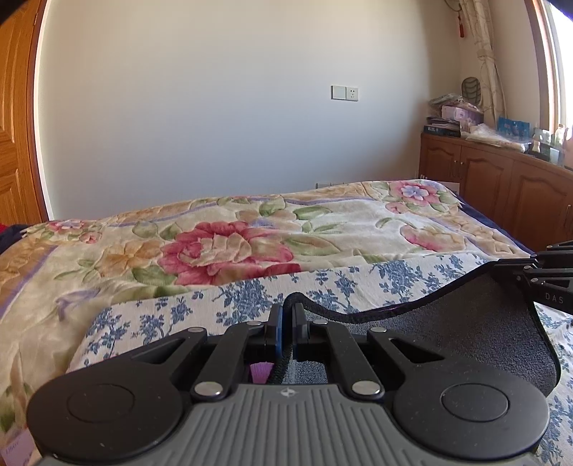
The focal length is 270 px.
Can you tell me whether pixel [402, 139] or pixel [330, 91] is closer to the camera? Pixel [330, 91]
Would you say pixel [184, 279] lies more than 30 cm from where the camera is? Yes
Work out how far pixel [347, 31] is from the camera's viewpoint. Roughly 115 cm
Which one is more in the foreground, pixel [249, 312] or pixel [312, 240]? Pixel [249, 312]
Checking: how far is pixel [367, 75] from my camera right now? Roughly 129 cm
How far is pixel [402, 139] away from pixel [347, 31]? Roughly 78 cm
